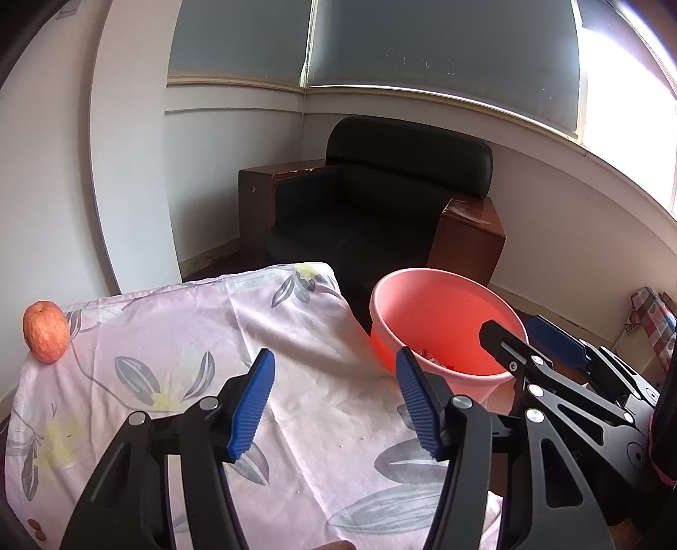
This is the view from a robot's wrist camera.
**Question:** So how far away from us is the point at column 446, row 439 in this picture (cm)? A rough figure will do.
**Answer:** about 6 cm

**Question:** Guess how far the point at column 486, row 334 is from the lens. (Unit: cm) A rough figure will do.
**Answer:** about 13 cm

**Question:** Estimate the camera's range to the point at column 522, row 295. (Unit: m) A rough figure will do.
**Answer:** about 1.20 m

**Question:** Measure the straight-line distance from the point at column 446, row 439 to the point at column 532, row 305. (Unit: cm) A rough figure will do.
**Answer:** about 156 cm

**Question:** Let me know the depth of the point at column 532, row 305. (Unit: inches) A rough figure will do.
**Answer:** about 47 in

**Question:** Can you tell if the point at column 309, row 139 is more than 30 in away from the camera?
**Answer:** yes

